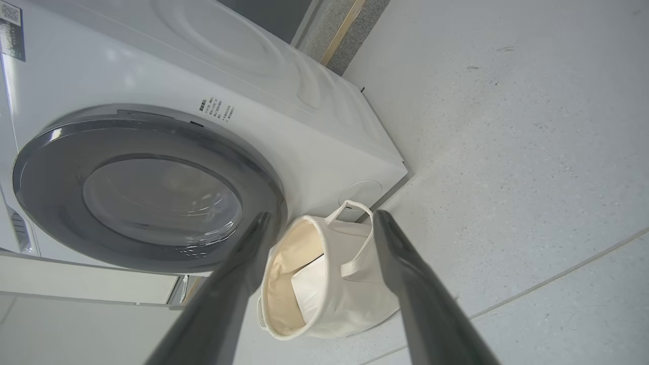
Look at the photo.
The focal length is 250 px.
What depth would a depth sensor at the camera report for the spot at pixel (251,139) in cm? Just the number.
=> 43.1
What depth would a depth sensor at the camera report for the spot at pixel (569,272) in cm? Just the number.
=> 32.5
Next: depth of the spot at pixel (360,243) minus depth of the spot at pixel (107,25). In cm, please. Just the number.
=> 24.1
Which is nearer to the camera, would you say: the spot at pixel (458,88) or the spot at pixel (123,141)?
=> spot at pixel (123,141)
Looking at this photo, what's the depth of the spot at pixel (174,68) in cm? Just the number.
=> 33.3
